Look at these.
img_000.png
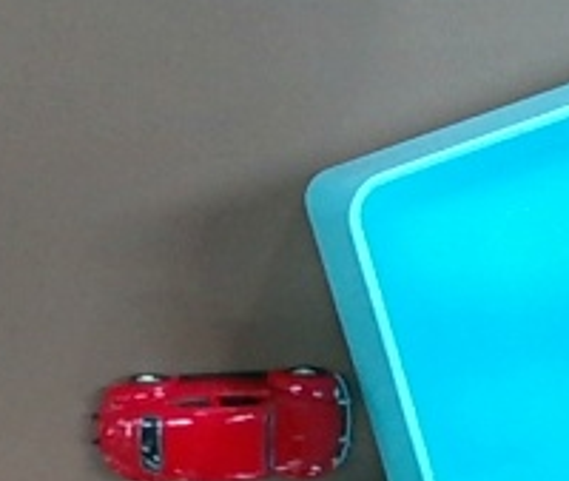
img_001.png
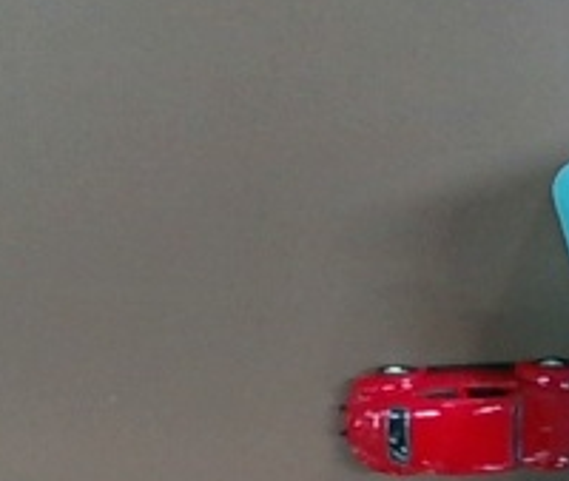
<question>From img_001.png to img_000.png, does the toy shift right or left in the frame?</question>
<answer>left</answer>
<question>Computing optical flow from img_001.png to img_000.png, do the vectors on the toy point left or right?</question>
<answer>left</answer>
